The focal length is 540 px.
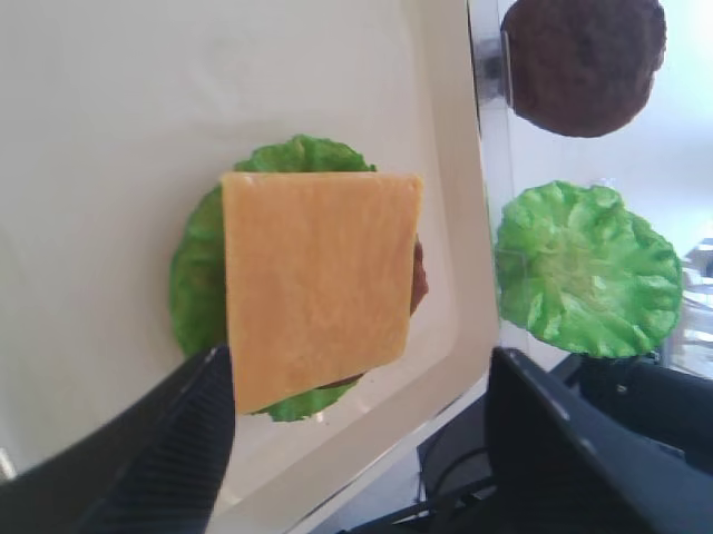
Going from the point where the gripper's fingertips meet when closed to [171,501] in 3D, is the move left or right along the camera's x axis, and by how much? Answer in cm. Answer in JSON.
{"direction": "left", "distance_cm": 2.9}

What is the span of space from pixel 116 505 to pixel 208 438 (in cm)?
3.8

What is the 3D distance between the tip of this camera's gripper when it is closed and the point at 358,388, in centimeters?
18.2

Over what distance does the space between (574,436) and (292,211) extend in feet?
0.423

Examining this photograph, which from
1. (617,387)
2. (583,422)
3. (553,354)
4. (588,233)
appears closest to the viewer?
(583,422)

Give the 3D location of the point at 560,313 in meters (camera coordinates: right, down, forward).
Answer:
(0.134, 0.046, 0.361)

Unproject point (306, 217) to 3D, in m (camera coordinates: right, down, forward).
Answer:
(-0.018, -0.009, 0.195)

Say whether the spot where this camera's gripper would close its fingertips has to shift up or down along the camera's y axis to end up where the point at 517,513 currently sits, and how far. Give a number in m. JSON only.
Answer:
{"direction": "down", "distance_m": 0.022}

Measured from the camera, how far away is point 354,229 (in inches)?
8.25

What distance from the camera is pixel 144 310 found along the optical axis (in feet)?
0.706

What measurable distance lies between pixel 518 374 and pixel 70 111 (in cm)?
17.0

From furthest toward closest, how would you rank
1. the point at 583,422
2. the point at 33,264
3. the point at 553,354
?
the point at 553,354 → the point at 33,264 → the point at 583,422

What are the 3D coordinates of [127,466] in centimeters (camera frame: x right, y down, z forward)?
(-3.0, 2.9, 7.2)

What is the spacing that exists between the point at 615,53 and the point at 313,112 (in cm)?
15.3

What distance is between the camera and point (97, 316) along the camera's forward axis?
8.04 inches

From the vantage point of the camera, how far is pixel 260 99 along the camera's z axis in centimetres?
23.4

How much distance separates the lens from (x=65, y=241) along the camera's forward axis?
0.194 metres

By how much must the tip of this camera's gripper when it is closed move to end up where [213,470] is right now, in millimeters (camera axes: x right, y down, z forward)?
(-28, 15, -16)

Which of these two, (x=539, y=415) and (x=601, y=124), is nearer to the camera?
(x=539, y=415)

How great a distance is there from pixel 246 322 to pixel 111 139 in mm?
83

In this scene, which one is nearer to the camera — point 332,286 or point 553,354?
point 332,286

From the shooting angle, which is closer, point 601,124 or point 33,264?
point 33,264

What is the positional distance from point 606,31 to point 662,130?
0.948 feet

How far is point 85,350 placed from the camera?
8.01 inches

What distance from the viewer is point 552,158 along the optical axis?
1.286 ft

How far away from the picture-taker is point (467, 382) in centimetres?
32.2

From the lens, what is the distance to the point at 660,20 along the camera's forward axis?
25.7 cm
